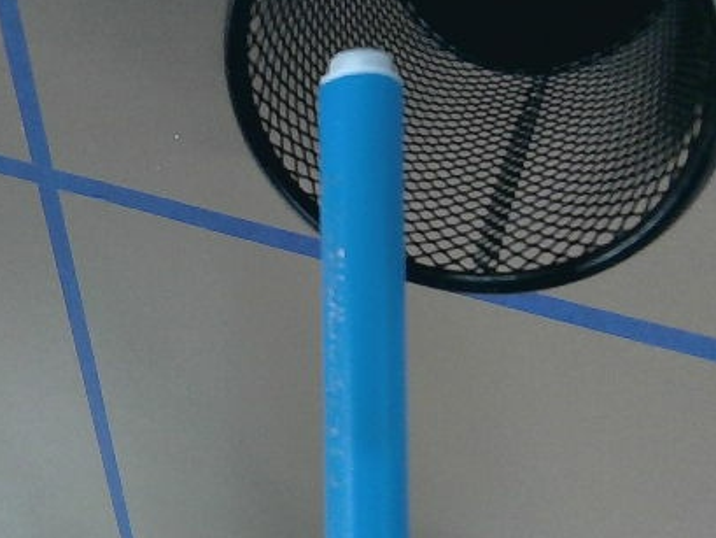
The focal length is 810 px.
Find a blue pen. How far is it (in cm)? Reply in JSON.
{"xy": [361, 88], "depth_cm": 13.2}
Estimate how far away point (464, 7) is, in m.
0.234
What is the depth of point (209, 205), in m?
0.320
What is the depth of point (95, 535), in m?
0.552
